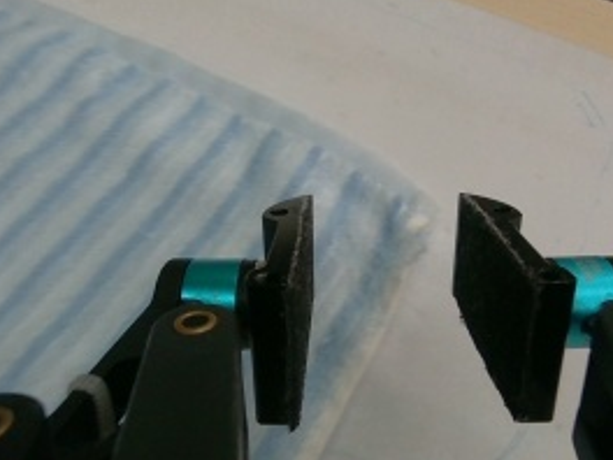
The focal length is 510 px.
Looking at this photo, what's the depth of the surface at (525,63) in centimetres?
About 21.8 cm.
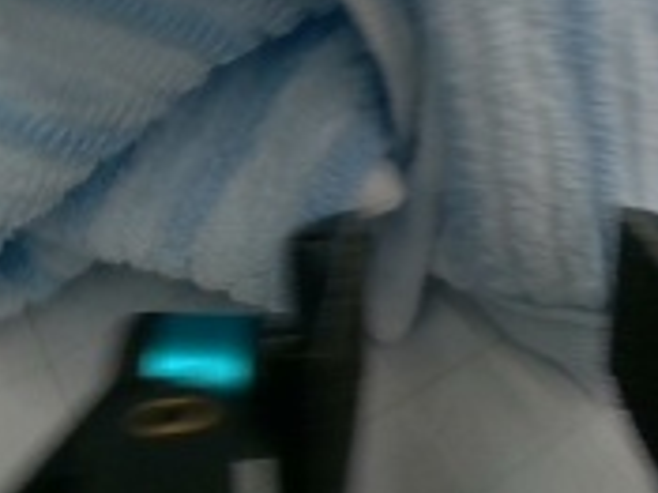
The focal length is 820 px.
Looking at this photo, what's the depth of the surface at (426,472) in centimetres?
About 12.4 cm.
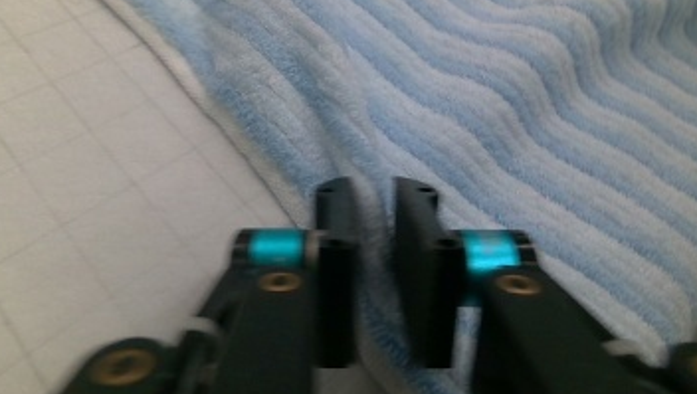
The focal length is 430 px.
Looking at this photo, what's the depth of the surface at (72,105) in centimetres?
About 12.5 cm.
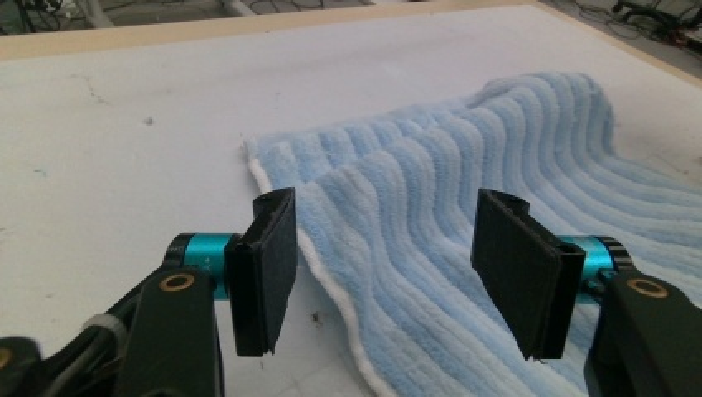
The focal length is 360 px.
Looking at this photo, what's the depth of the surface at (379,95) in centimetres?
About 27.4 cm.
